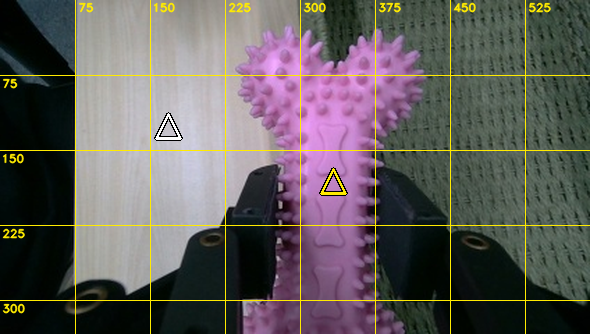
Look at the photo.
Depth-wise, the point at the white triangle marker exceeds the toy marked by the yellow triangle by 22.5cm.
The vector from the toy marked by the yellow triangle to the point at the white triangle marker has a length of 26.6cm.
